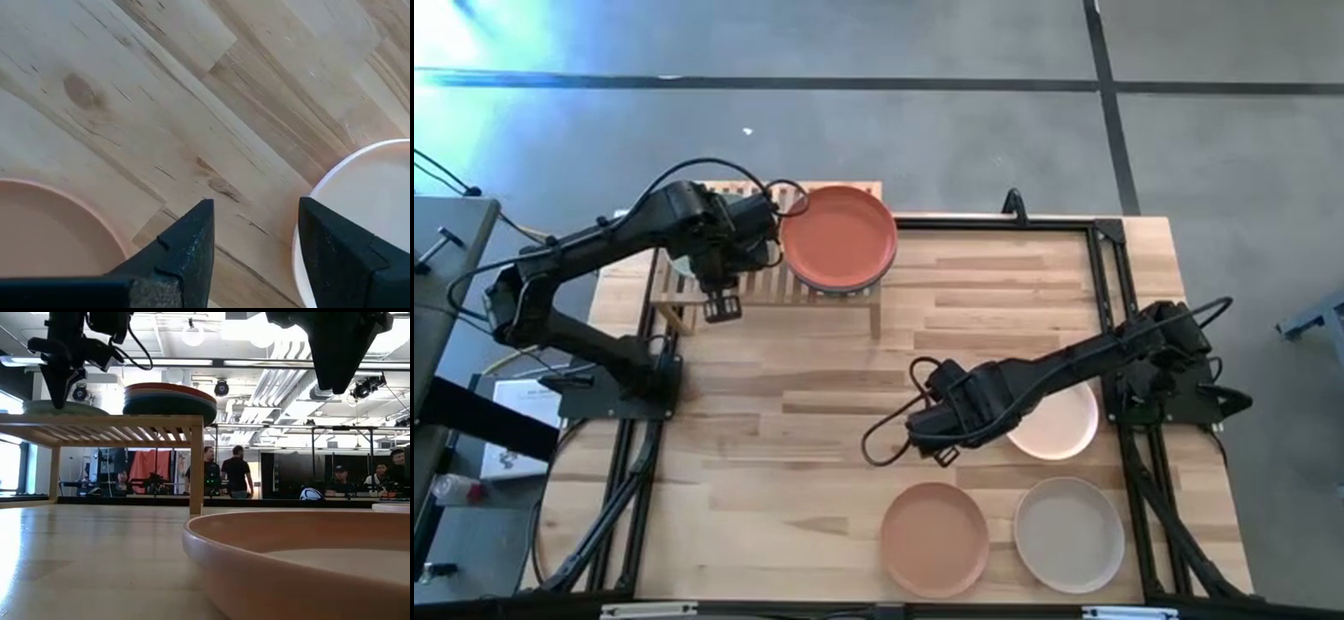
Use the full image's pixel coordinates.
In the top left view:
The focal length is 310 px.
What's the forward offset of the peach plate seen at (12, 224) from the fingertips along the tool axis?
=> 0.108 meters more.
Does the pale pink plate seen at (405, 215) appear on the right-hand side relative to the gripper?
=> Yes
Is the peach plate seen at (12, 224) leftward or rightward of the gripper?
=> Left, that's it.
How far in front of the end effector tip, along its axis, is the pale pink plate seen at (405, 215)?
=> 0.152 meters more.
